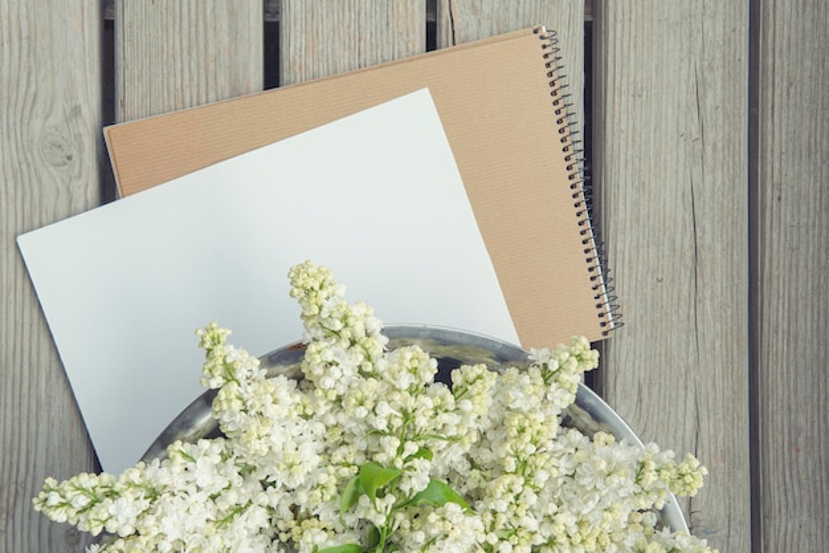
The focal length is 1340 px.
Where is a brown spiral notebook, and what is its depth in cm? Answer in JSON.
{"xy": [486, 151], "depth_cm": 93.8}
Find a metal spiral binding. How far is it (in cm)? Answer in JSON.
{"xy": [579, 183], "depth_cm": 94.1}
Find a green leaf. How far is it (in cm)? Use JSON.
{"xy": [438, 496], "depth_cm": 71.7}
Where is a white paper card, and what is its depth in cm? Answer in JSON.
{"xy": [245, 260], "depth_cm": 91.6}
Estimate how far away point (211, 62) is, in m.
0.925
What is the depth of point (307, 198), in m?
0.922
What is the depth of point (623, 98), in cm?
95.3
